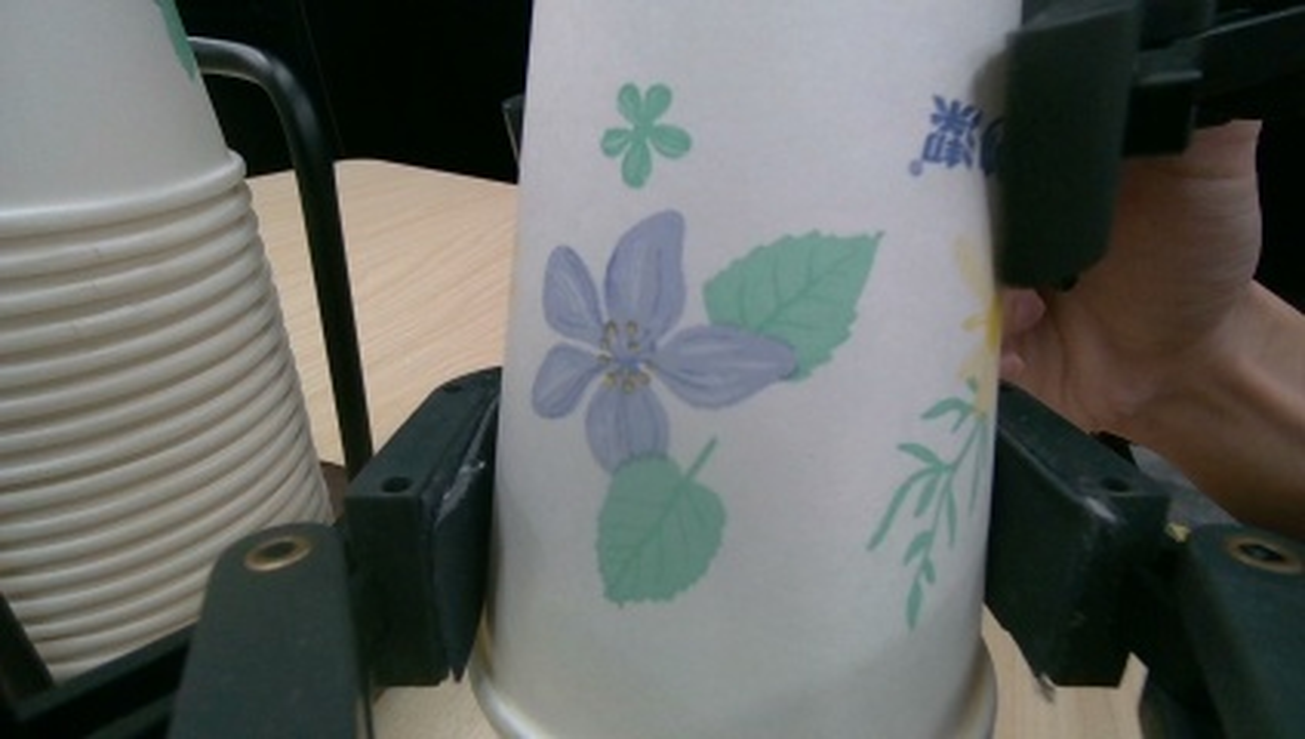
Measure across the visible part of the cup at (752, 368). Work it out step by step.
Physical size ≈ 4.4 cm
Edges: (510, 360), (996, 377)
Size in the image = √((996 − 510)² + (377 − 360)²) = 486 px
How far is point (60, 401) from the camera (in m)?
0.10
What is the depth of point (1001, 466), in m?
0.07
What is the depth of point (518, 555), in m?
0.06
